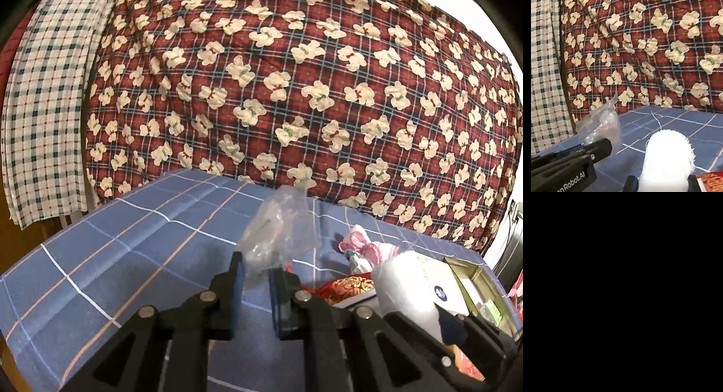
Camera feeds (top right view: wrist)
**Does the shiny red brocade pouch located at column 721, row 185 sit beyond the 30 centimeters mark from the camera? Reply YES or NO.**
NO.

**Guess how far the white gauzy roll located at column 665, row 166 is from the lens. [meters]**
0.101

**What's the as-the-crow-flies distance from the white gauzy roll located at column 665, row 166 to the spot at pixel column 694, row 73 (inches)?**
17.2

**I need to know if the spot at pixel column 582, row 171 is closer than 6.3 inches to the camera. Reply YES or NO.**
YES.

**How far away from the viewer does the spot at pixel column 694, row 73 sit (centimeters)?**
49.4

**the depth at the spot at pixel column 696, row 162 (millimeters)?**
277

